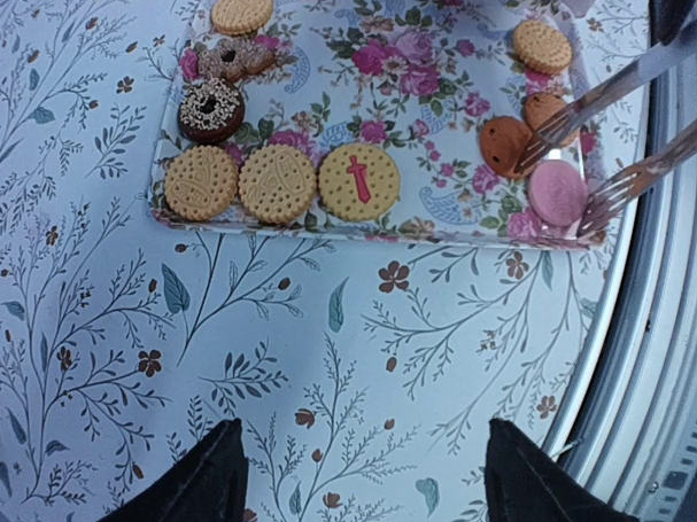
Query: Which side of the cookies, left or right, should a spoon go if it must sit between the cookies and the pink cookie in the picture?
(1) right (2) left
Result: 1
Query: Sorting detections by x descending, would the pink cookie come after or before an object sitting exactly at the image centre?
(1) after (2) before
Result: 2
